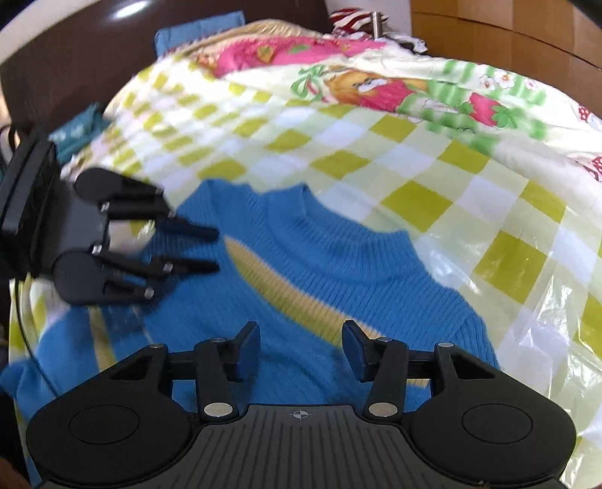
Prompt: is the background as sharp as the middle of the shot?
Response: No, the background looks a bit softer than the middle.

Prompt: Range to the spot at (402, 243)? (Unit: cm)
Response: 22.2 centimetres

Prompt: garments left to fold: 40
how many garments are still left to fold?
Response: 40 garments

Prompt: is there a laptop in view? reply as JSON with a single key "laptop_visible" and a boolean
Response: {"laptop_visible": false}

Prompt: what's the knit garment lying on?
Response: a green and white checked cover

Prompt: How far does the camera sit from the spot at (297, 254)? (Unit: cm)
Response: 24.3 centimetres

